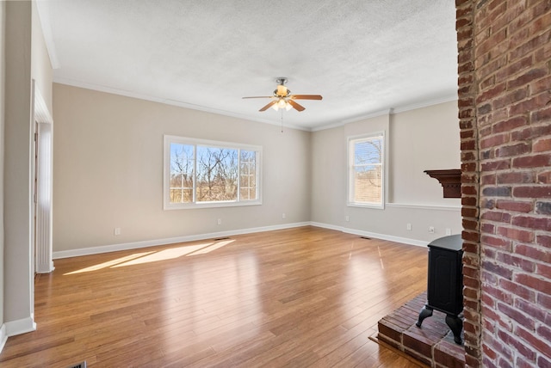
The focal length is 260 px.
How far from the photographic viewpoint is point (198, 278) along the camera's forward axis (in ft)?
10.9

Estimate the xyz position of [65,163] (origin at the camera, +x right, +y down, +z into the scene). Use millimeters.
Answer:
(-3303, -319, 4125)

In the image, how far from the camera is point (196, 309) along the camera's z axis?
2.52 metres

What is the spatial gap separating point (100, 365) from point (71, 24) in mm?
3121

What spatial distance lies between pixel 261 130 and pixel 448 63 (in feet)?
13.2

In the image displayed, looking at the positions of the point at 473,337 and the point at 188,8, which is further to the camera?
the point at 188,8

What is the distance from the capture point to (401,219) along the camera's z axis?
5.37 meters

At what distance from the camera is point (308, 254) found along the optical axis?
4.43 meters

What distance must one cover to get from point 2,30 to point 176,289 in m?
2.72

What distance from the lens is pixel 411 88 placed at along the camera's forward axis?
432 cm

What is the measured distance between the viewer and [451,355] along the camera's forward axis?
1.69 metres

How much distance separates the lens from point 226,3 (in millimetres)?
2334

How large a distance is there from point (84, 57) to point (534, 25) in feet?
14.2

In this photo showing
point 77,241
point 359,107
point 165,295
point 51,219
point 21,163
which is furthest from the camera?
point 359,107

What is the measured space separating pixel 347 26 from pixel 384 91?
2161 mm

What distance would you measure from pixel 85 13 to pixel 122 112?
2.36 m

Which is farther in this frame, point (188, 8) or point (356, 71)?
point (356, 71)

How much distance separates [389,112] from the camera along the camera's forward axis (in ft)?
18.1

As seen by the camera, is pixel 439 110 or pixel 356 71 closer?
pixel 356 71

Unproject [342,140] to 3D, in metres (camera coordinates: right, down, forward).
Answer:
(1.68, -1.09, 6.59)

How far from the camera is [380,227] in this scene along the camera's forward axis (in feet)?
18.7

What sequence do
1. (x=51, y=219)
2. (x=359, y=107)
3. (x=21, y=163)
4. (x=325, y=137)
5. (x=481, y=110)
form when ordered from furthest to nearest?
1. (x=325, y=137)
2. (x=359, y=107)
3. (x=51, y=219)
4. (x=21, y=163)
5. (x=481, y=110)

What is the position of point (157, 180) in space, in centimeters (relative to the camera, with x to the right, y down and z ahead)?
(-225, -6, 498)
